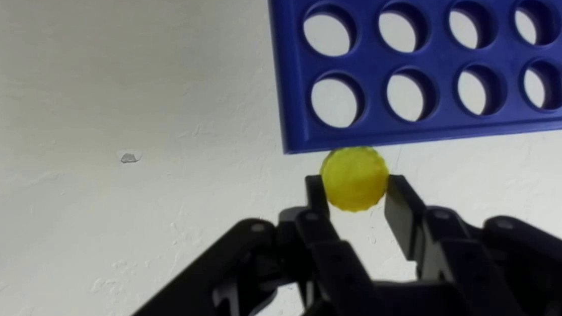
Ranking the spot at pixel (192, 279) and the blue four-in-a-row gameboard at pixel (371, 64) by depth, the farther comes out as the blue four-in-a-row gameboard at pixel (371, 64).
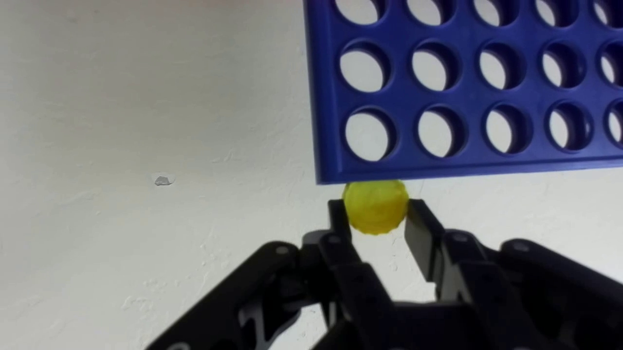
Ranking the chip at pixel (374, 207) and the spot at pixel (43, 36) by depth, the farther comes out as the spot at pixel (43, 36).
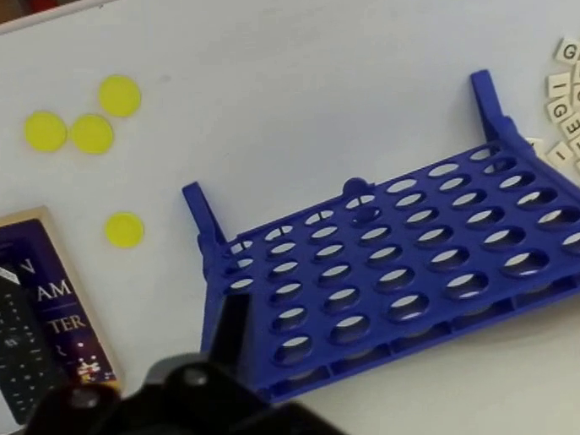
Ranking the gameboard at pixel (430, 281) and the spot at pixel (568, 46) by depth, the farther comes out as the spot at pixel (568, 46).
